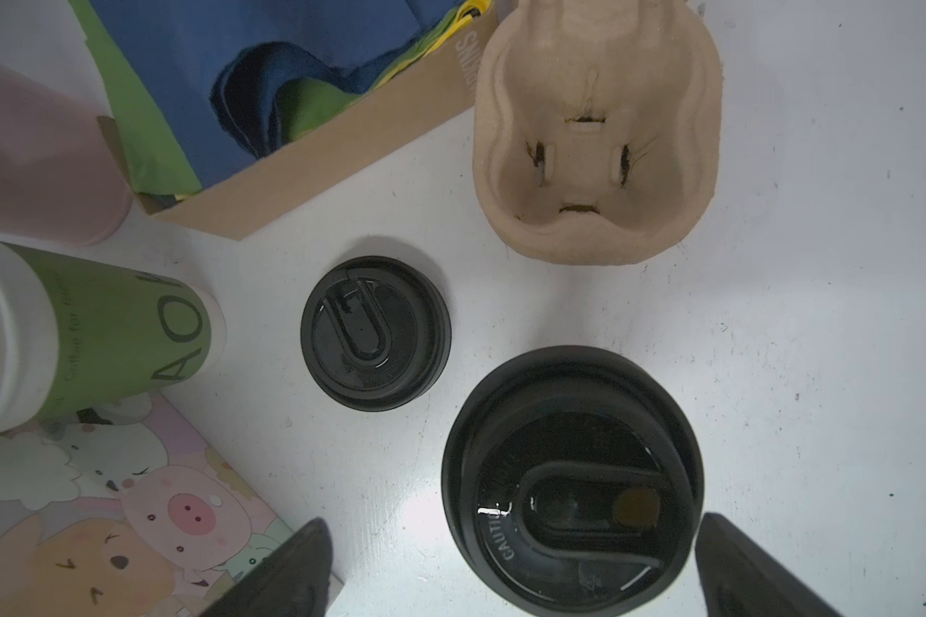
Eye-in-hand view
Q: True or false: from the camera, it is false that the black lid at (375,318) is left of the green paper cup?
A: true
Q: In a left-right flipped copy of this picture, which side would the green paper cup be on relative to the black lid, right or left?
A: right
